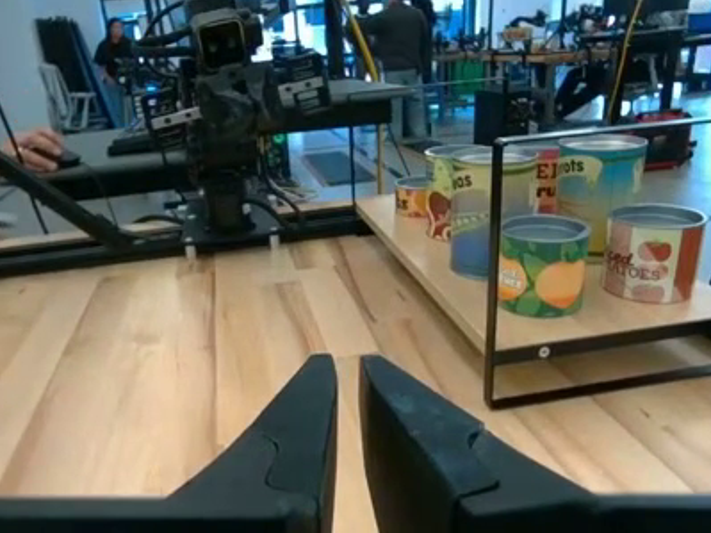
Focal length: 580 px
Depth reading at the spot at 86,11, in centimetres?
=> 436.1
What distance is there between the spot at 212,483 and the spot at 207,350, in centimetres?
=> 45.1
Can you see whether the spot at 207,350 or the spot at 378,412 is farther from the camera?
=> spot at 207,350
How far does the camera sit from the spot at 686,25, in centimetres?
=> 423.9
